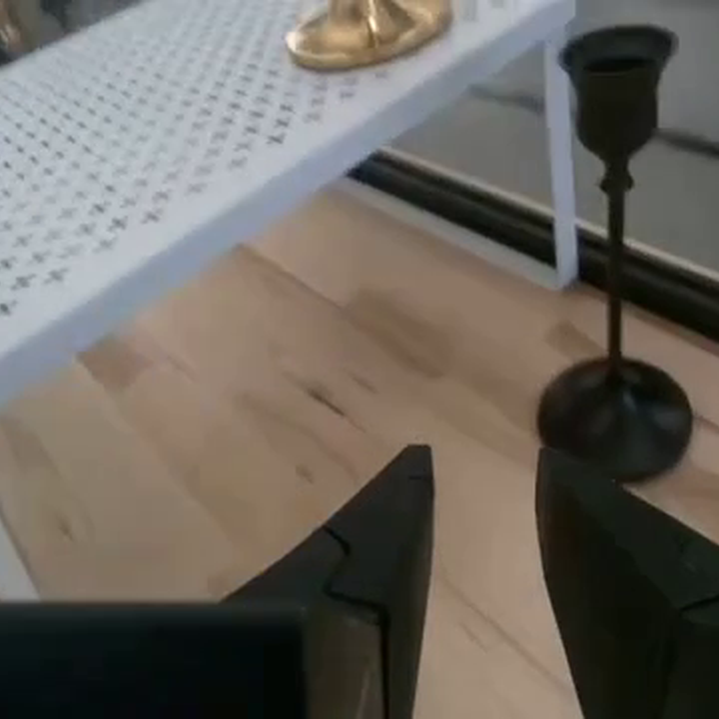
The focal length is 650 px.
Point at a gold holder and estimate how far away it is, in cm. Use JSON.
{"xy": [358, 32], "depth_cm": 23.9}
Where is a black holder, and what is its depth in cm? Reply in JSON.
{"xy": [616, 418], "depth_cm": 28.4}
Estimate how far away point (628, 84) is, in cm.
18.1
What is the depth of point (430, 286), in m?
0.388
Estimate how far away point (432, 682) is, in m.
0.240
